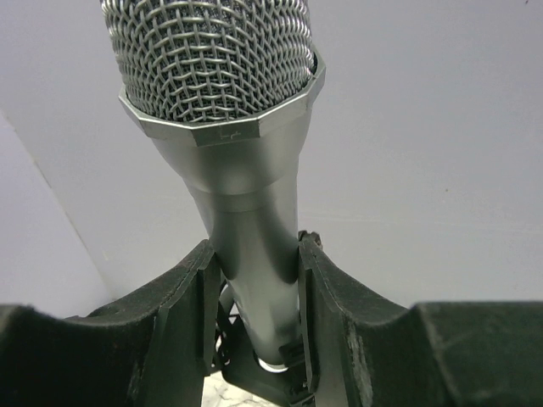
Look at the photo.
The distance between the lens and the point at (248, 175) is 8.3 centimetres.
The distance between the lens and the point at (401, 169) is 28.4 centimetres.
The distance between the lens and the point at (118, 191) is 47.0 centimetres.
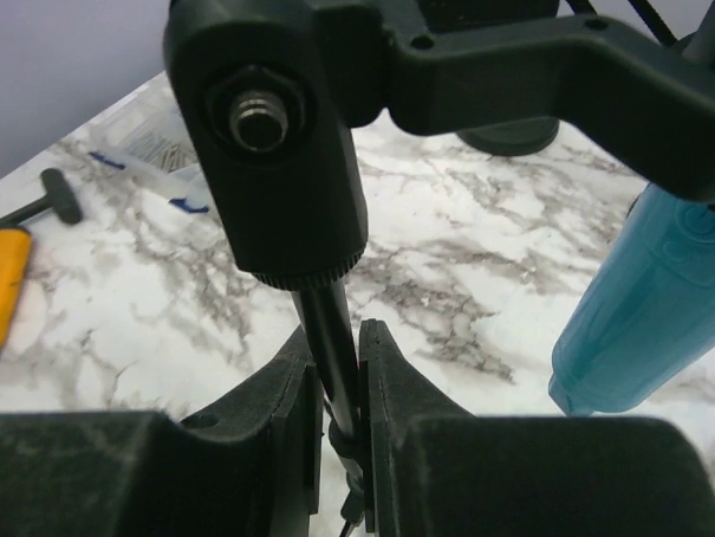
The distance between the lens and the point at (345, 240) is 8.3 centimetres.
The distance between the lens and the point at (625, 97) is 6.9 centimetres.
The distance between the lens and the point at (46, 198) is 45.0 centimetres.
